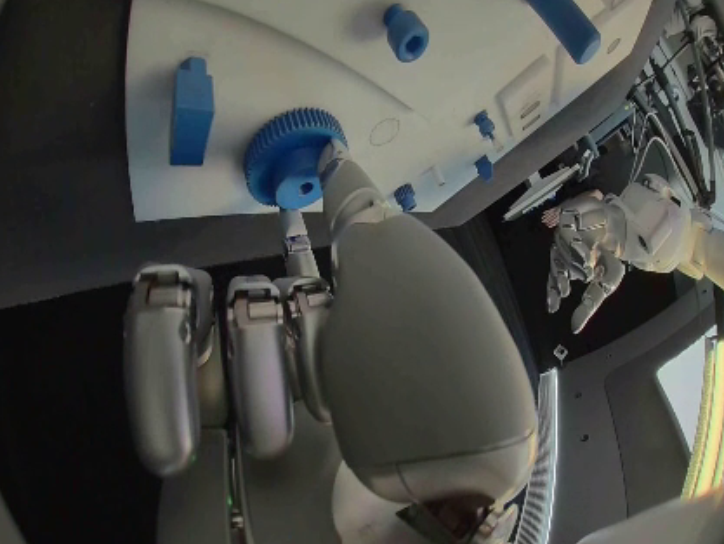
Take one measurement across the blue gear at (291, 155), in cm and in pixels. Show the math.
Actual size ≈ 5.6 cm
Opposite edges: (268, 204), (315, 109)
Size in pixels = √((315 - 268)² + (204 - 109)²) = 106 px
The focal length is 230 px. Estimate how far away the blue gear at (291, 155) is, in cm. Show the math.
Distance from the camera = focal length × actual size / size in pixels = 230 × 5.6 / 106 = 12.2 cm
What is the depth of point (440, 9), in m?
0.07
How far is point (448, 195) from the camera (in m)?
0.35
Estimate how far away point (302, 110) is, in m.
0.11
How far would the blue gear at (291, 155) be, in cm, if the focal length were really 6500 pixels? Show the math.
Distance from the camera = focal length × actual size / size in pixels = 6500 × 5.6 / 106 = 343.4 cm
